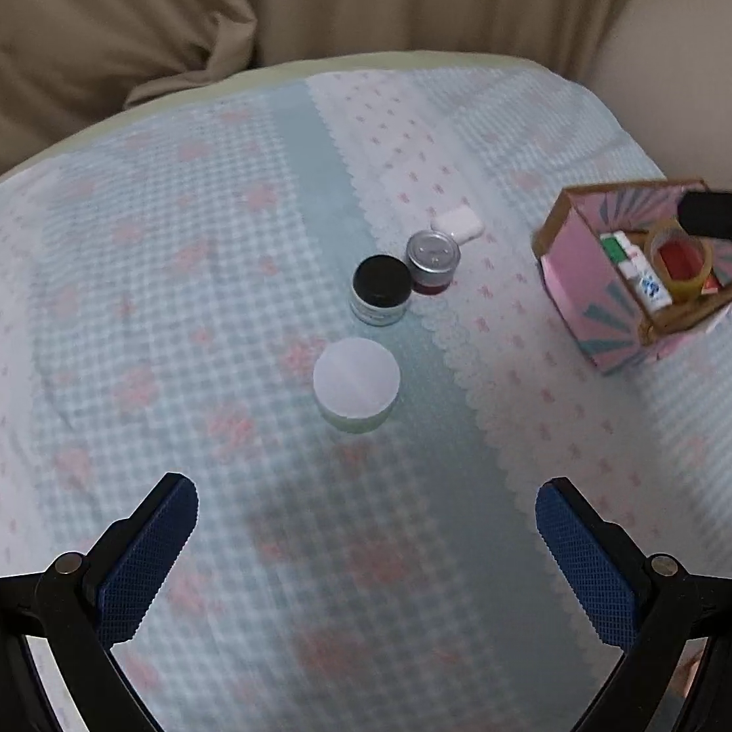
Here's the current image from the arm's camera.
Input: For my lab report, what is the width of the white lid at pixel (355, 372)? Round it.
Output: 7 cm
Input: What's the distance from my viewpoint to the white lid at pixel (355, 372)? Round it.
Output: 32 cm
